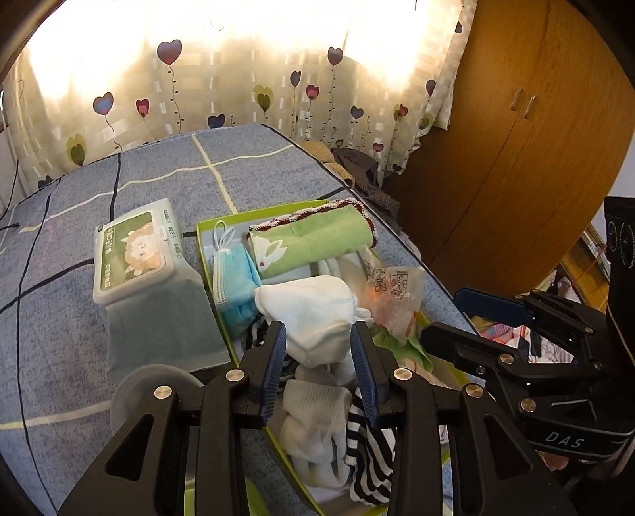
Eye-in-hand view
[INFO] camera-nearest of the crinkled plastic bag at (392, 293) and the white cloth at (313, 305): white cloth
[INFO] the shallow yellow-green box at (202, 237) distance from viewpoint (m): 0.22
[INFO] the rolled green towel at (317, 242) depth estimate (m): 0.22
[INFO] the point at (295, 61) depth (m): 0.44
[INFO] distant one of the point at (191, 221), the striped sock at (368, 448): point at (191, 221)
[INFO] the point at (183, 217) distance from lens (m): 0.26
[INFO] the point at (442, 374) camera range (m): 0.18
